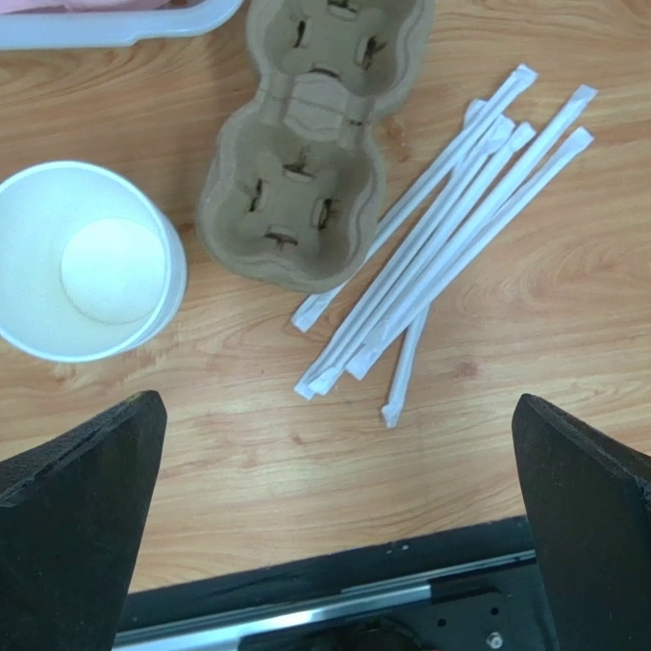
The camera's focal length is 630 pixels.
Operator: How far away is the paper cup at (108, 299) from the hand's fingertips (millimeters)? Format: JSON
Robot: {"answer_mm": 272}
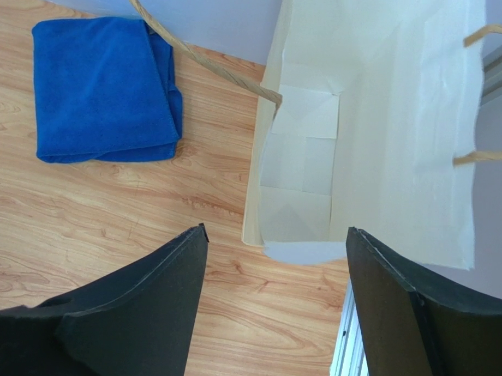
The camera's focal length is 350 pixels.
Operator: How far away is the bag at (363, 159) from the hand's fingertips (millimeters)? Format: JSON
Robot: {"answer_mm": 225}
